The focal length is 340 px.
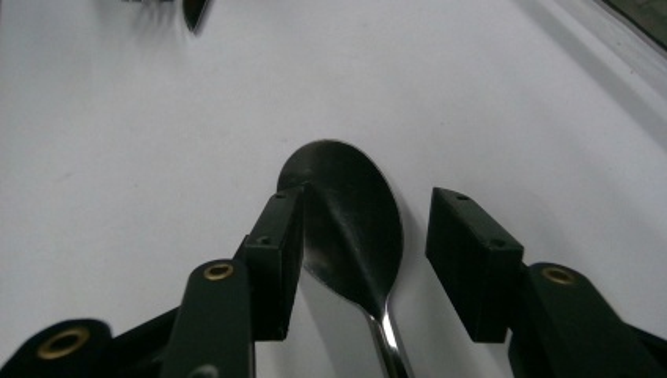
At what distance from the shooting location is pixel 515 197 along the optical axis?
0.115 meters

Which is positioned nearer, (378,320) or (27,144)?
(378,320)

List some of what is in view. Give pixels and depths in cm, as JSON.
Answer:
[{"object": "spoon", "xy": [346, 205], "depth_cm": 9.8}]

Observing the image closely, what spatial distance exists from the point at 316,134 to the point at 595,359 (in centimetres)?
10.8

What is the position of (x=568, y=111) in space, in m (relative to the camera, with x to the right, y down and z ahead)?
(0.089, -0.029, 0.128)

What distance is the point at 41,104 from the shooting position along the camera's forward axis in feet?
0.518

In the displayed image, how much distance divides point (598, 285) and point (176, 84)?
0.579 feet

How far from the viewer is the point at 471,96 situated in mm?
135

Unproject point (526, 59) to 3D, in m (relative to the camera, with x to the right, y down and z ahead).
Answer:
(0.080, -0.054, 0.141)

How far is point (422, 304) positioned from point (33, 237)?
14.3cm

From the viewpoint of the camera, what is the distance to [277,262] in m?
0.065

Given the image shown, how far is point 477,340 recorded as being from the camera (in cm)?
7.0

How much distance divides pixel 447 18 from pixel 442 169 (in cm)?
7.9

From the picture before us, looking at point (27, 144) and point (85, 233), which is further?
point (27, 144)

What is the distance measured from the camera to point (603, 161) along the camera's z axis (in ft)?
0.387

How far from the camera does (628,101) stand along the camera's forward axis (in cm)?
12.7

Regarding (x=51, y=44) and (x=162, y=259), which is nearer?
(x=162, y=259)

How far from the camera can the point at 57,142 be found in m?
0.147
